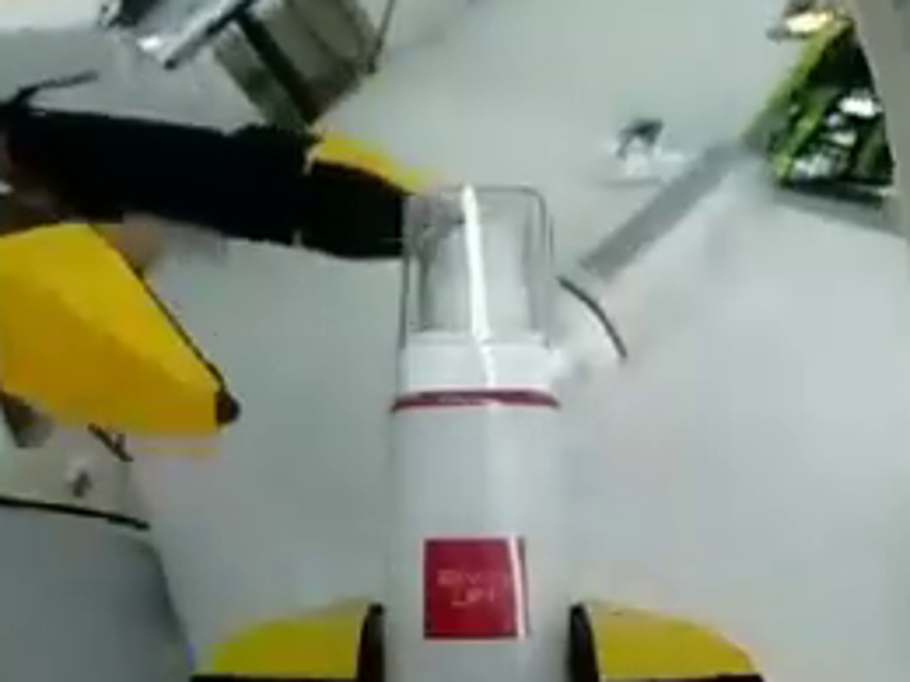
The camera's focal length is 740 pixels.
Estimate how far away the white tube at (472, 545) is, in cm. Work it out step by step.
Physical size ≈ 2.5 cm
Opposite edges: (393, 545), (565, 545)
Apparent size = 565 − 393 = 172 px
Distance = focal length × physical size ÷ apparent size = 740 × 2.5 ÷ 172 = 10.8 cm
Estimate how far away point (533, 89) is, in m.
0.42
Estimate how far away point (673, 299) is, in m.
0.26
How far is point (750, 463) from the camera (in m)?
0.20
